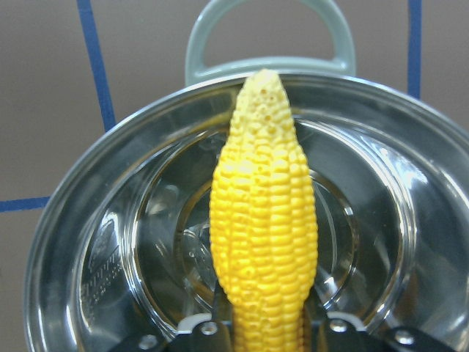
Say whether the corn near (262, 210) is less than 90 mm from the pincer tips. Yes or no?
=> yes
